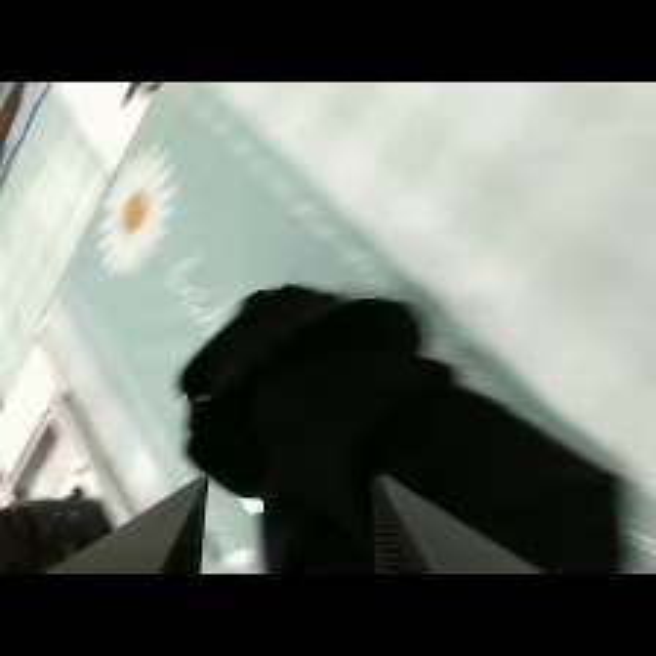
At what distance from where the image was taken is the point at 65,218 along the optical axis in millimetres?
783

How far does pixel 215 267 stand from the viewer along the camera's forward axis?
0.591 m

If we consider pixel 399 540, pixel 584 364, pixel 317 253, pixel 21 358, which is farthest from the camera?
pixel 21 358

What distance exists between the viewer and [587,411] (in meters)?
0.365

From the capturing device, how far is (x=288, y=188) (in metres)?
0.538

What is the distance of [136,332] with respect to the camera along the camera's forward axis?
664mm

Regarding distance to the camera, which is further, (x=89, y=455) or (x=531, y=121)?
(x=89, y=455)

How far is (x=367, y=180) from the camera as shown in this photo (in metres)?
0.484

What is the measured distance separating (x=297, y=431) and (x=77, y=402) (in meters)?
0.370

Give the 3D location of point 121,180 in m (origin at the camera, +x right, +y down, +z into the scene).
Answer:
(-0.172, -0.195, 0.709)

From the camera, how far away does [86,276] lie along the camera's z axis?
73.7cm

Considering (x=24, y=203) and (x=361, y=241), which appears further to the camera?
(x=24, y=203)

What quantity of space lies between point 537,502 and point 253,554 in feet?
0.796

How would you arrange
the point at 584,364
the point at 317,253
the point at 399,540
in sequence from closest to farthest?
the point at 399,540 < the point at 584,364 < the point at 317,253

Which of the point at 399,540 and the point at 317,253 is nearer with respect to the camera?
the point at 399,540

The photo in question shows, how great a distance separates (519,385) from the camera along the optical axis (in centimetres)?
39.3

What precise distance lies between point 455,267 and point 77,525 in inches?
15.17

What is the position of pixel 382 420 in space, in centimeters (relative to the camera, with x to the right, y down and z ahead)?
(5.9, 3.4, 40.6)

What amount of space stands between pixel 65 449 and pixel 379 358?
41.0 centimetres

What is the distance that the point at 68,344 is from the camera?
2.458 feet

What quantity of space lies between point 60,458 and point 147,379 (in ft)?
0.498

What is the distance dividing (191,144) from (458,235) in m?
0.308

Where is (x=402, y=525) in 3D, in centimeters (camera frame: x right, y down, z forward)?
(2.8, 3.9, 16.2)
